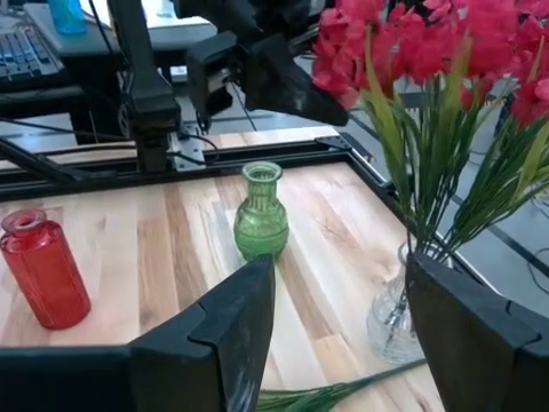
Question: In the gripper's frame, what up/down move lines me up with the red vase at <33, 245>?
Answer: The up/down move of the end effector in its own frame that lines it up with the red vase at <33, 245> is 3.8 in down.

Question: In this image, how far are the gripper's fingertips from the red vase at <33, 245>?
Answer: From the fingertips, the distance to the red vase at <33, 245> comes to 13.9 in.

